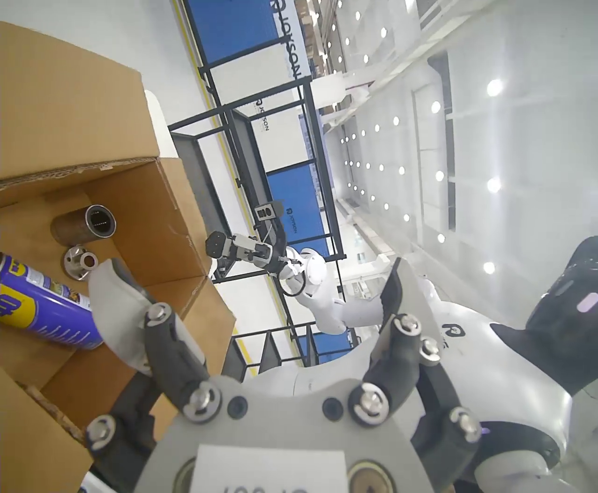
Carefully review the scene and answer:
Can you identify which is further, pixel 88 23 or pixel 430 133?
pixel 430 133

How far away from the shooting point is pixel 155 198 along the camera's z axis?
0.377 m

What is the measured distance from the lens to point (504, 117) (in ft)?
11.964

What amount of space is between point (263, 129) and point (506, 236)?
4.965 m

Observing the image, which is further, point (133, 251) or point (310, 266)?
point (310, 266)

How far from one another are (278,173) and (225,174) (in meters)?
0.691

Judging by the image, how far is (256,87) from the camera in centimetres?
262.2

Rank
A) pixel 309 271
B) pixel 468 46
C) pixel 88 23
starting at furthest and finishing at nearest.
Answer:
pixel 468 46 → pixel 88 23 → pixel 309 271

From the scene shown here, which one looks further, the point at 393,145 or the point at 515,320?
the point at 393,145

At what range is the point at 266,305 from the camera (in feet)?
10.881

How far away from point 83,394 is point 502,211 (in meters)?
5.960

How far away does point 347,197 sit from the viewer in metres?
7.516

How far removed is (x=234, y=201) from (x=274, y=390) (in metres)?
2.787

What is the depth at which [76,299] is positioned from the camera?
271 millimetres

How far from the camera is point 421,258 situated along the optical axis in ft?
19.209

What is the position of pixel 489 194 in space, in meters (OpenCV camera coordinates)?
(4.081, -1.121, 4.260)

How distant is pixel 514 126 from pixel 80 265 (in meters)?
5.796

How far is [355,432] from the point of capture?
0.052 meters

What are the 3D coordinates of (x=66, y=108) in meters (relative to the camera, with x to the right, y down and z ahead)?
(-0.209, -0.135, 0.194)

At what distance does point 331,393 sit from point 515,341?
501mm

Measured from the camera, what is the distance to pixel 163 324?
74 mm

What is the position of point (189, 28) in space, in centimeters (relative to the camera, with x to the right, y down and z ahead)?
(-109.2, -252.7, 236.8)

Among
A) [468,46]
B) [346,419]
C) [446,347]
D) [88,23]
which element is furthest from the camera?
[468,46]
